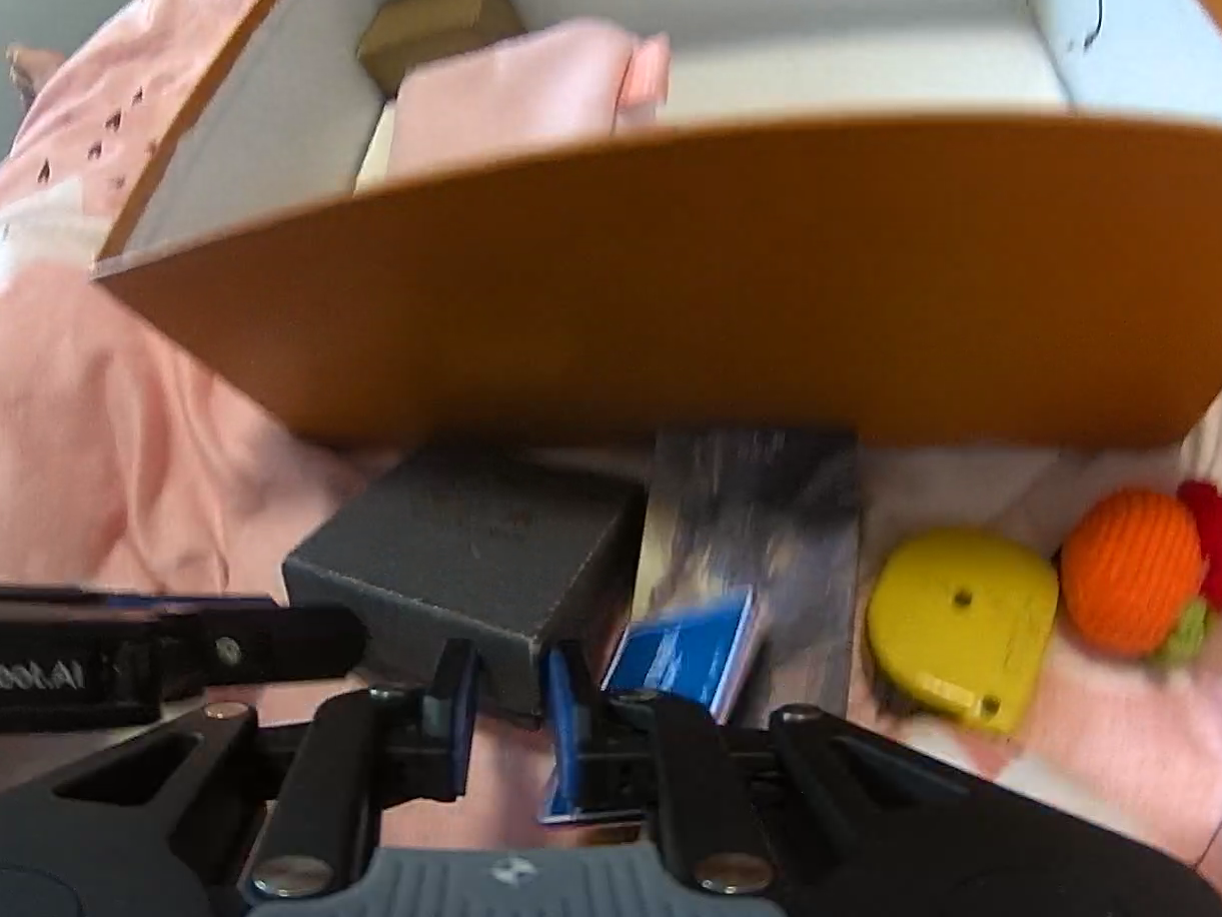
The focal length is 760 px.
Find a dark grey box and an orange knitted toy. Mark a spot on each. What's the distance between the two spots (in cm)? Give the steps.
Dark grey box: at (468, 558), depth ≈ 18.2 cm
Orange knitted toy: at (1140, 572), depth ≈ 13.5 cm
Offset across the image ≈ 16.2 cm
Depth offset = 18.2 − 13.5 = 4.7 cm
Straight-line distance = √(offset across the image² + depth offset²) = √(16.2² + 4.7²) = 16.9 cm
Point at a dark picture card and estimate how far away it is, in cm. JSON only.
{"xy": [748, 528], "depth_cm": 18.5}
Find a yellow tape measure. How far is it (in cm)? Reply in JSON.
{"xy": [964, 623], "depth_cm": 16.0}
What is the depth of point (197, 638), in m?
0.13
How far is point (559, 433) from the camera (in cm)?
22.3
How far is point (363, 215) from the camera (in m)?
0.15
